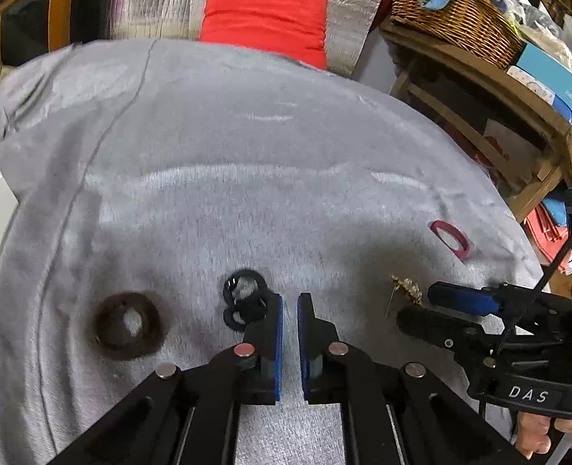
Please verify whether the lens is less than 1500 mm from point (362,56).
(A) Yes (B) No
(A) Yes

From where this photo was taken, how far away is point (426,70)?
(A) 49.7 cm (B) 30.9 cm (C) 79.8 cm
(C) 79.8 cm

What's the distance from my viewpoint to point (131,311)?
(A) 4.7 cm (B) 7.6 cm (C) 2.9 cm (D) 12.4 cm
(D) 12.4 cm

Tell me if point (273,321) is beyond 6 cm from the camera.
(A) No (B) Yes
(B) Yes

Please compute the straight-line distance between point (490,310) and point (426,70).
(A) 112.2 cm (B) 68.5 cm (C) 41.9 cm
(A) 112.2 cm

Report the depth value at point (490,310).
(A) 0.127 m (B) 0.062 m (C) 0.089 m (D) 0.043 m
(A) 0.127 m

